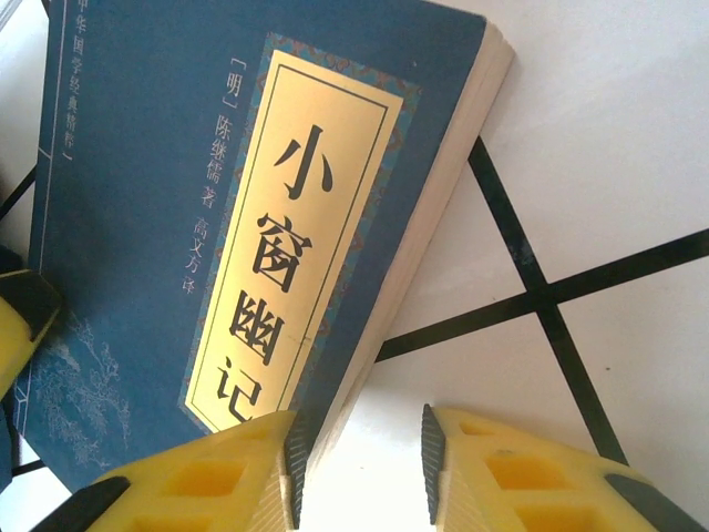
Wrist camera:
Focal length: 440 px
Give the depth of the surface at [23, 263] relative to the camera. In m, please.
0.168
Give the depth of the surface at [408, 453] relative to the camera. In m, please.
0.099
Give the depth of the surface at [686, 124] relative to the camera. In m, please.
0.066
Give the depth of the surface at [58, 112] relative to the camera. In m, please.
0.127
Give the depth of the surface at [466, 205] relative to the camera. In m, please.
0.084
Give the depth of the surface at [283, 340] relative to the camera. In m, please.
0.096
